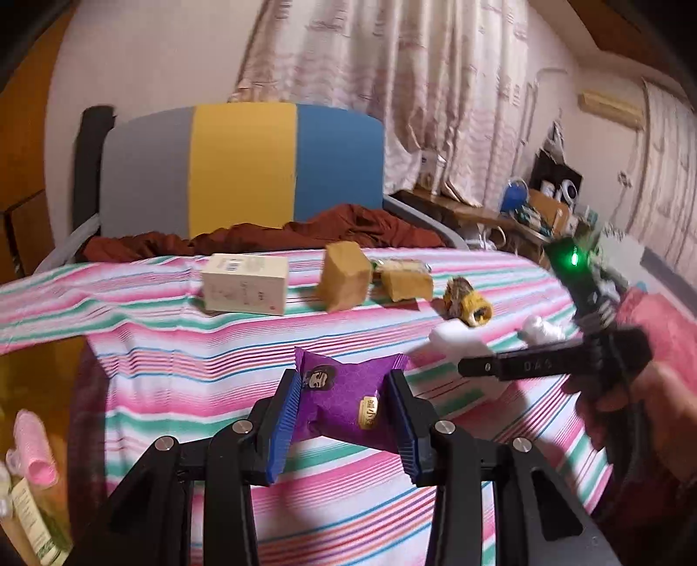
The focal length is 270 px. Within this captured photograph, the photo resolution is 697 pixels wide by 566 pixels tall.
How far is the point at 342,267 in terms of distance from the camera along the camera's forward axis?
0.954 feet

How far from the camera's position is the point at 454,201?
1.164 meters

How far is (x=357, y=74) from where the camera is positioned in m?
0.869

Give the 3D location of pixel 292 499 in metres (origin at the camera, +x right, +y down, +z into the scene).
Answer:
(-0.033, 0.128, 0.139)

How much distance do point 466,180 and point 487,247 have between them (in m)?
0.443

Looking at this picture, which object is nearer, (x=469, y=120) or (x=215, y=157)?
(x=215, y=157)

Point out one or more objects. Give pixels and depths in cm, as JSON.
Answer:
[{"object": "striped bedsheet", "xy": [174, 348], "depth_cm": 22.6}, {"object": "purple snack packet", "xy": [349, 399], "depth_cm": 10.6}, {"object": "white block", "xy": [458, 338], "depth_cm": 25.3}, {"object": "headboard", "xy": [244, 166], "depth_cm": 77.7}]

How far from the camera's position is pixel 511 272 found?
562mm

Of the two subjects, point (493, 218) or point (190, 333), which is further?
point (493, 218)

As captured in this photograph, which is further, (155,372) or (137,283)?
(137,283)

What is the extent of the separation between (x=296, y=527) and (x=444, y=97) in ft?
4.896

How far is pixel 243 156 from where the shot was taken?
764mm

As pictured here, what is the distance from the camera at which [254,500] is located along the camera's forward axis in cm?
13.4

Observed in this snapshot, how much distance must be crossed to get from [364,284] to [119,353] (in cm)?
28.9

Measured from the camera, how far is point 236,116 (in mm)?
709

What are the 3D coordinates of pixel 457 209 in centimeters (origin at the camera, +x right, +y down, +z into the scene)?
(48.4, -40.1, 101.0)

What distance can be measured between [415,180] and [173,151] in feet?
3.550

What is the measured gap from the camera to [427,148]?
3.748 feet
